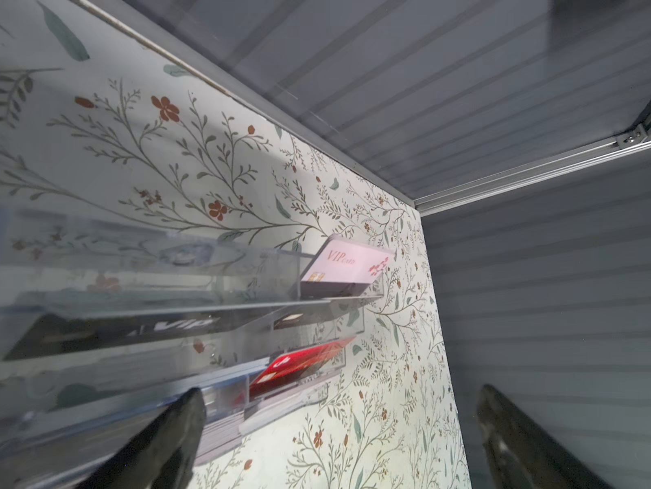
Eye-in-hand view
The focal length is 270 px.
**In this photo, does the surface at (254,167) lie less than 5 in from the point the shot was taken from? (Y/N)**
N

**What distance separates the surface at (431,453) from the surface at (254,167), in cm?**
50.5 cm or so.

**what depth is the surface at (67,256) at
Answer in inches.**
Approximately 5.9 in.

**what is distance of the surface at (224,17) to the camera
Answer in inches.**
The camera is 9.6 in from the surface at (224,17).

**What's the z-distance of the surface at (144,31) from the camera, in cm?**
It's roughly 21.6 cm from the lens.

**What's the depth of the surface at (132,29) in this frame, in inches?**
Roughly 8.2 in.

